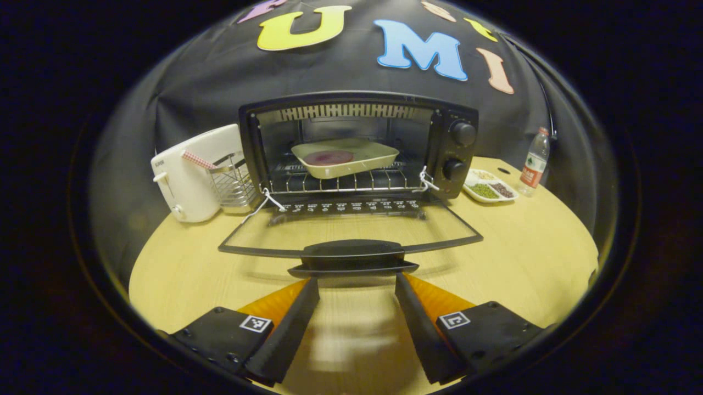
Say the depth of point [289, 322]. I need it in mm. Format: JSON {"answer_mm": 71}
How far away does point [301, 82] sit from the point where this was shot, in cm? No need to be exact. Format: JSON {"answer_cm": 41}
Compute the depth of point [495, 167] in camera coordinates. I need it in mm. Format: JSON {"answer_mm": 498}
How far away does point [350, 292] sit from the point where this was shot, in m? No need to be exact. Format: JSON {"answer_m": 0.17}
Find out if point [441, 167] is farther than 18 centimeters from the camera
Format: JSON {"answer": true}
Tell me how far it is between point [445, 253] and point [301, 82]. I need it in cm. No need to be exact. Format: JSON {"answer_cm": 61}
